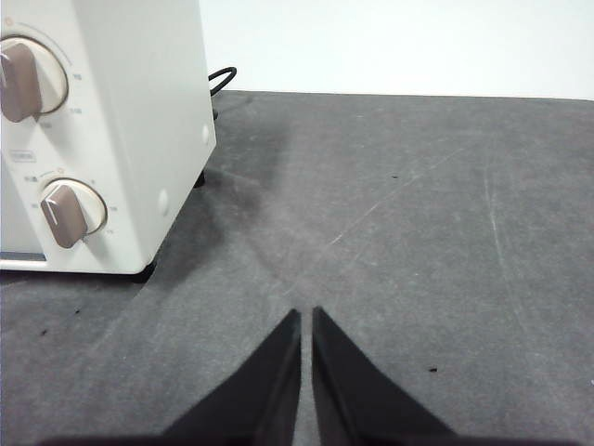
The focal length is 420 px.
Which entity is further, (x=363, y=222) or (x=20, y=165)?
(x=363, y=222)

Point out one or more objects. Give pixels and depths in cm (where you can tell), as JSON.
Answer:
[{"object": "oven", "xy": [103, 130], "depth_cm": 21.6}, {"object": "black power cord", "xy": [221, 78]}]

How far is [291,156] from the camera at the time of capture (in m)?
0.480

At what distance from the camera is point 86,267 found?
269 millimetres

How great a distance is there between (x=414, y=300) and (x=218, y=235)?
0.166 meters

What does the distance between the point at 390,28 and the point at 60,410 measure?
60.0 centimetres

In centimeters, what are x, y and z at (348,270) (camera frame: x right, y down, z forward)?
(3.3, 3.7, 31.6)

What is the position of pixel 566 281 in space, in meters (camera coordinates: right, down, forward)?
(0.191, 0.043, 0.307)

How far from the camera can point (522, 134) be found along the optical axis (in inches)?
21.17

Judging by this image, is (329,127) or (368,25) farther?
(368,25)

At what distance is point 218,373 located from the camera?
0.241 meters

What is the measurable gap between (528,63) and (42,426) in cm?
70.0

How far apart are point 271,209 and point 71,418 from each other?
0.222m

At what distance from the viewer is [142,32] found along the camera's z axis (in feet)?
0.815

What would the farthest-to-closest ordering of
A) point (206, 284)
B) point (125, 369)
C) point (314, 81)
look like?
1. point (314, 81)
2. point (206, 284)
3. point (125, 369)

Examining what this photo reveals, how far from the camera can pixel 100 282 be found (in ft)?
0.992

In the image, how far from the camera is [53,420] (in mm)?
217

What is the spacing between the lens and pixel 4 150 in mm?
225
